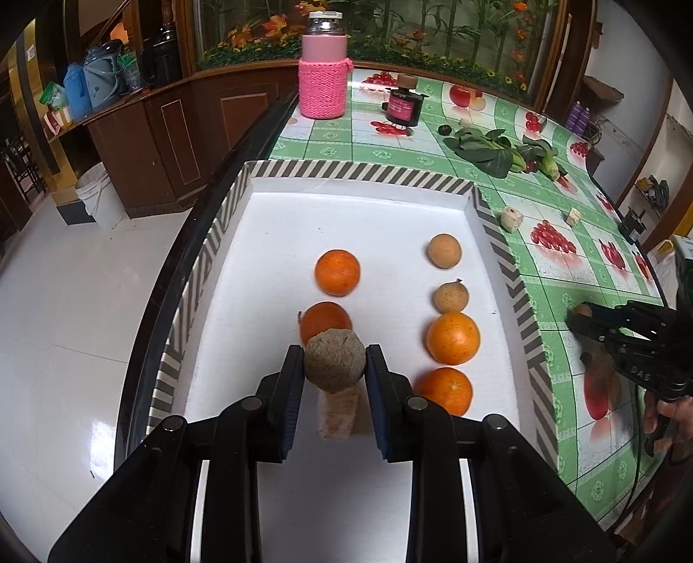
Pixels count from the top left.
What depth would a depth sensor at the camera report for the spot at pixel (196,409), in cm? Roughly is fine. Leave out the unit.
13
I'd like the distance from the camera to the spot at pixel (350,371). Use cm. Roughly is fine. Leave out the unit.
11
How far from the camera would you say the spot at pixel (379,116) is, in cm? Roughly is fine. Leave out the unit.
40
